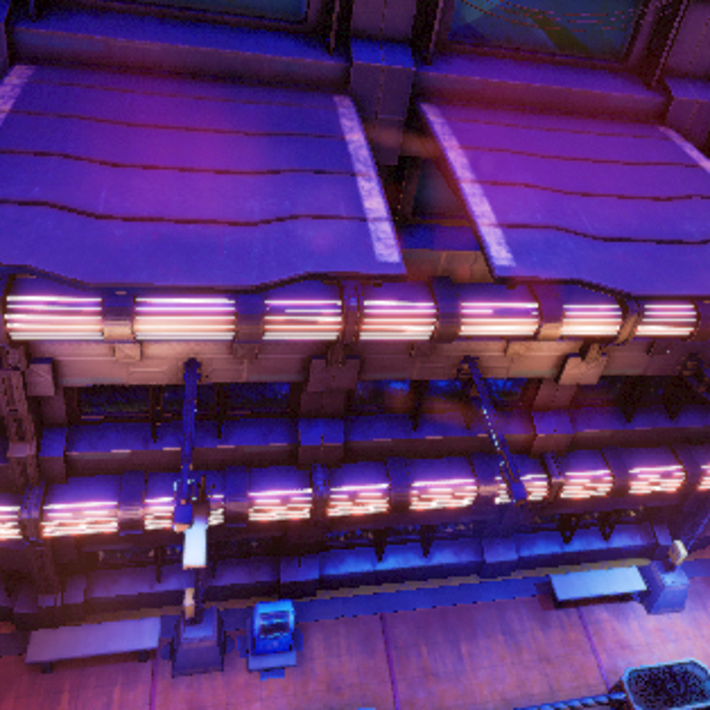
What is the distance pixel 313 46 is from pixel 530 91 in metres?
3.20

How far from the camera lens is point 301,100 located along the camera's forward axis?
9076 mm

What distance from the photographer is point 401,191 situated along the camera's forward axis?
1113 cm

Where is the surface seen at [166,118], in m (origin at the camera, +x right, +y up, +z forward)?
(-2.08, 2.69, 8.12)

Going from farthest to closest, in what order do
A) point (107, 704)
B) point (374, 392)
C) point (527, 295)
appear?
point (107, 704) → point (374, 392) → point (527, 295)

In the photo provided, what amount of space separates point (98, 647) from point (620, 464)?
11.5 m

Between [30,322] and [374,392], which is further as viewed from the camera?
[374,392]

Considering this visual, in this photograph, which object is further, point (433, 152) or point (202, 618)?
point (202, 618)

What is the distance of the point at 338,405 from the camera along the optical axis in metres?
14.7

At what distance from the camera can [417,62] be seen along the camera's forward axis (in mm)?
9739

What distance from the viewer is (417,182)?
11472 mm

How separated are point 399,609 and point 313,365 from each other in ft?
26.5

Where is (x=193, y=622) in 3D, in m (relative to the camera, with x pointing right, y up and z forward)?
(-3.24, -5.45, 16.52)

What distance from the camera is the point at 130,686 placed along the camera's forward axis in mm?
16576

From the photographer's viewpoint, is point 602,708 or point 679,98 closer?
point 679,98

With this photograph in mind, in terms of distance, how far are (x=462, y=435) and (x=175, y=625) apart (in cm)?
770

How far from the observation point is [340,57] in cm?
949

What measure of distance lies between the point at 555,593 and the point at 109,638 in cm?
1007

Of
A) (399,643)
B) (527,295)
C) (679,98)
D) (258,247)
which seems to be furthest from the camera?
(399,643)

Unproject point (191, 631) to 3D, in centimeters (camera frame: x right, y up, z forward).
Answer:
(-325, -558, 1639)

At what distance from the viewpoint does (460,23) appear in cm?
990

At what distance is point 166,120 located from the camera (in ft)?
26.5

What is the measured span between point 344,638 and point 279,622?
1890 mm
